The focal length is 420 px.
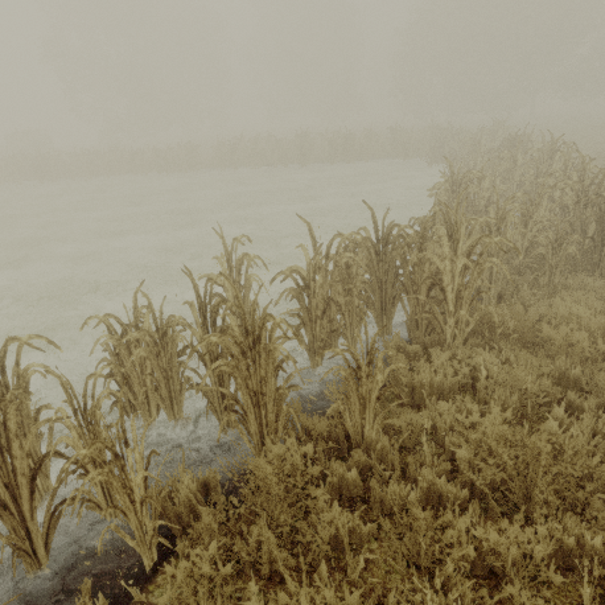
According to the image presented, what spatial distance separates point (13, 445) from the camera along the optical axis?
290cm

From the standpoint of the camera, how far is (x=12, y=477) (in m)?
2.96

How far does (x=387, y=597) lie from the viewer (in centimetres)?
304

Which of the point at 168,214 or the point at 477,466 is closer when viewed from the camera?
the point at 477,466

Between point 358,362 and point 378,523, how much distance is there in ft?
4.24

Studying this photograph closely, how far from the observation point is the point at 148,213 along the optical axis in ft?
54.6

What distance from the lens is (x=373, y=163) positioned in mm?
24160

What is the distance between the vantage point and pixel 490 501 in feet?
12.2

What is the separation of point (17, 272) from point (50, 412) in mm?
7523

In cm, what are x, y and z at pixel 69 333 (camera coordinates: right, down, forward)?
(-438, 57, 751)

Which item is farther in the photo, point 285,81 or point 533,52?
point 285,81

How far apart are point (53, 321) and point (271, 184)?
14.5m

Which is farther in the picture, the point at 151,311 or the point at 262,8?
the point at 262,8

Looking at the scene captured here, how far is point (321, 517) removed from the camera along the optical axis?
335 centimetres

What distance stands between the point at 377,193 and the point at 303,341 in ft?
43.9

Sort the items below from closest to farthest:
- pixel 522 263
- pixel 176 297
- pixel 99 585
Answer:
1. pixel 99 585
2. pixel 522 263
3. pixel 176 297

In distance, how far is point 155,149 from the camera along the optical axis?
2398 cm

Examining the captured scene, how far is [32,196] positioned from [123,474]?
917 inches

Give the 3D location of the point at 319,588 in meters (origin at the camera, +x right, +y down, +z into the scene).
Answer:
(0.09, 1.88, 2.96)

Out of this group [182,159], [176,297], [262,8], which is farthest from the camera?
[262,8]

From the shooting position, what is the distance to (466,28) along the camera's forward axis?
34.7m
